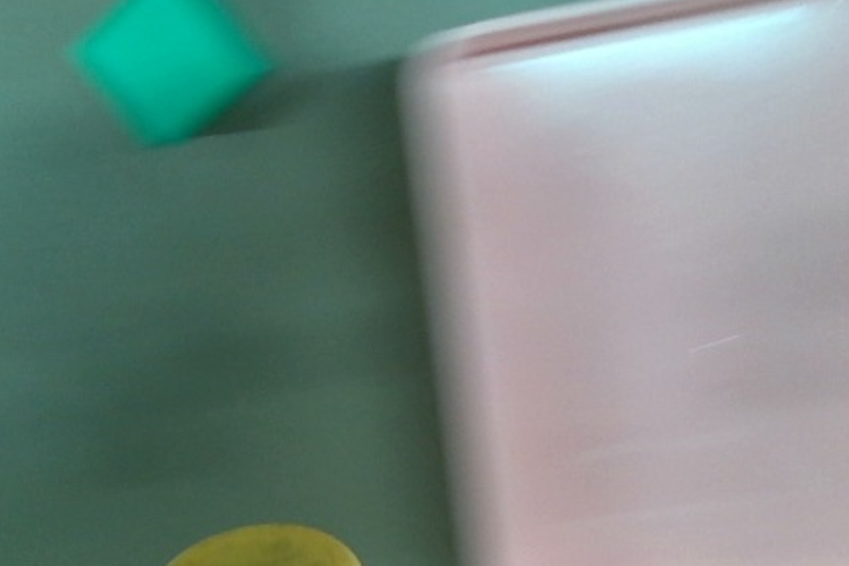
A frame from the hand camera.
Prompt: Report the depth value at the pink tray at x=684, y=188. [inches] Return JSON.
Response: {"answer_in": 13.0}

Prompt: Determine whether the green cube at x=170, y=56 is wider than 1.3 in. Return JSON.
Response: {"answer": true}

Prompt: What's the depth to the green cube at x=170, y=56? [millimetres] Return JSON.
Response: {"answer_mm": 291}

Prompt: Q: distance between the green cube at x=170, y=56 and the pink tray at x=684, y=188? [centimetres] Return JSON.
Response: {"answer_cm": 22.3}

